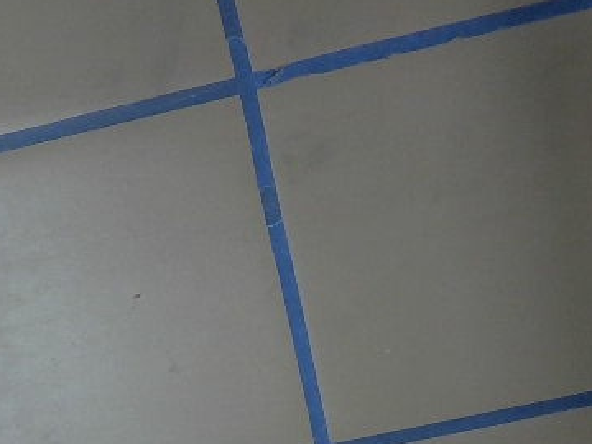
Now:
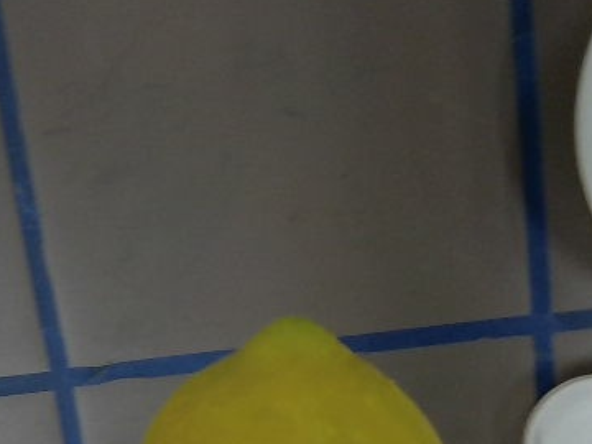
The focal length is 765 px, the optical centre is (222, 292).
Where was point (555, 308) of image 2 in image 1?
out of view
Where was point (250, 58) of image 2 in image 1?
out of view
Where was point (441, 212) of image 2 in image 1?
out of view
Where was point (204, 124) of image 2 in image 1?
out of view
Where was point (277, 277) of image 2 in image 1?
out of view
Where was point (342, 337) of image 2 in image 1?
[484, 16]
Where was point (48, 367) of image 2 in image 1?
[233, 73]
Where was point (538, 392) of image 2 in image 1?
out of view
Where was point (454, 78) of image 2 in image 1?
out of view
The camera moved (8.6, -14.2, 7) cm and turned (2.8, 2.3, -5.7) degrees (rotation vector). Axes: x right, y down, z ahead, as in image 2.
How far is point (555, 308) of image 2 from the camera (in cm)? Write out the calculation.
In image 1: out of view, so can't triangulate
Depth by eye ≈ 37.0 cm
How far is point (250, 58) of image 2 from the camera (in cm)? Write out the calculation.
In image 1: out of view, so can't triangulate
Depth by eye ≈ 34.9 cm
